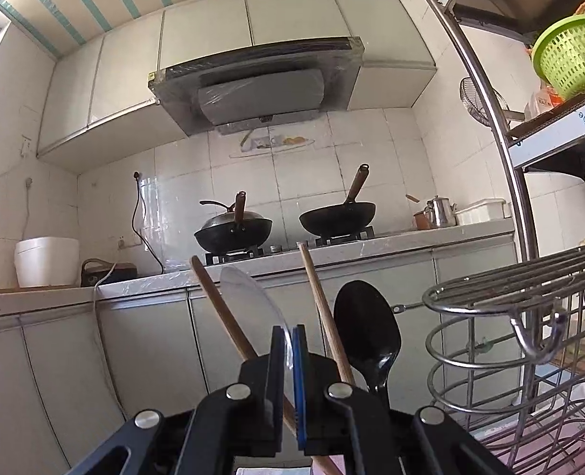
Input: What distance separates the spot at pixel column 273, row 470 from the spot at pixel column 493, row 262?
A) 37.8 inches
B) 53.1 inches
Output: A
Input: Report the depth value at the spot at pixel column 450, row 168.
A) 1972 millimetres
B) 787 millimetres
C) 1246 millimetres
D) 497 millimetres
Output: C
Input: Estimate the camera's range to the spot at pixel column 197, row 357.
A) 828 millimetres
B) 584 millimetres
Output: A
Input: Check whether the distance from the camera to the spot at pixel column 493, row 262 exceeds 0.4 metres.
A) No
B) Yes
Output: B
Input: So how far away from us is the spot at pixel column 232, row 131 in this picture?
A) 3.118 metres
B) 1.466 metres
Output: B
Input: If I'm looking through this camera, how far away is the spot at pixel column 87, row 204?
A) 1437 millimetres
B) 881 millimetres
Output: A
